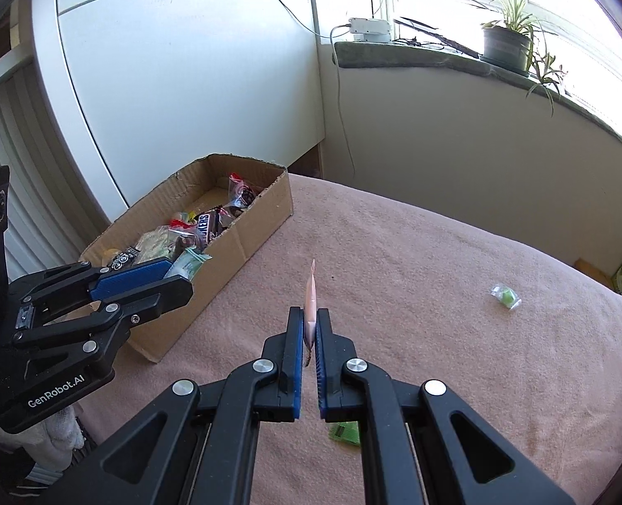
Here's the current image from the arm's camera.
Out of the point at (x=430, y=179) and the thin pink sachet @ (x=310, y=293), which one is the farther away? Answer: The point at (x=430, y=179).
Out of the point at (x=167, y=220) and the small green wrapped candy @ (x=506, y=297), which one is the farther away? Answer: The point at (x=167, y=220).
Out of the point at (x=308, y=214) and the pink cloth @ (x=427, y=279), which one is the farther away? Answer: The point at (x=308, y=214).
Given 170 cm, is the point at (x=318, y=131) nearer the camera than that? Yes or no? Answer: Yes.
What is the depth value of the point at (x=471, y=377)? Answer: 16.7 cm.
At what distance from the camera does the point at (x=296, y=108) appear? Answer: 59.8 cm.
